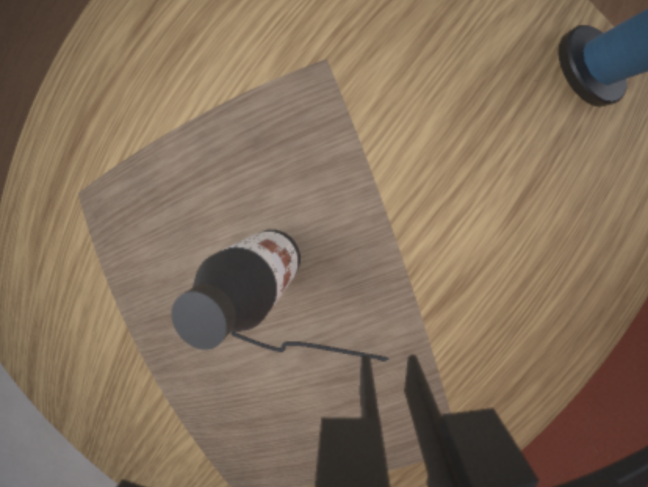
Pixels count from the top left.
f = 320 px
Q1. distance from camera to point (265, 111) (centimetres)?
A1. About 26.7 centimetres.

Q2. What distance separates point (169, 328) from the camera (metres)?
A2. That's 0.313 metres.

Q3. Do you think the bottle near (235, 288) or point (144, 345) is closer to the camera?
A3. The bottle near (235, 288), I think.

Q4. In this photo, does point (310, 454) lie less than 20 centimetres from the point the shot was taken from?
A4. Nope.

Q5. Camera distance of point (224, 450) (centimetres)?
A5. 33.8 centimetres, roughly.

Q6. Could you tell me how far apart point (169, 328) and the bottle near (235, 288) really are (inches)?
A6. They're about 8.0 inches apart.

